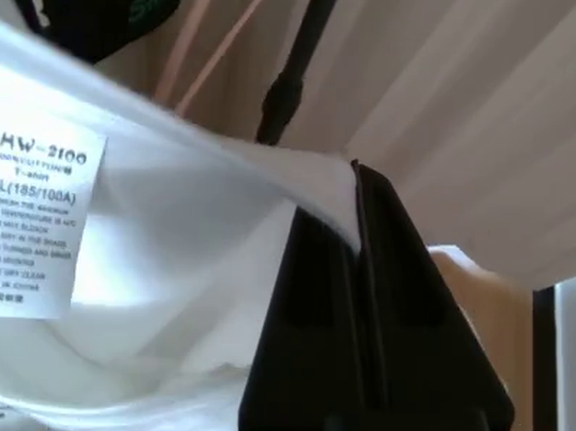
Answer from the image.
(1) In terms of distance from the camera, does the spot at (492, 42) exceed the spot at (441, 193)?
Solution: No
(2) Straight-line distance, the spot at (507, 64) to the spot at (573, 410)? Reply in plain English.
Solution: ~95.4 cm
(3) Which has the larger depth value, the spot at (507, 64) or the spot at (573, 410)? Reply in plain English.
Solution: The spot at (573, 410) is farther.
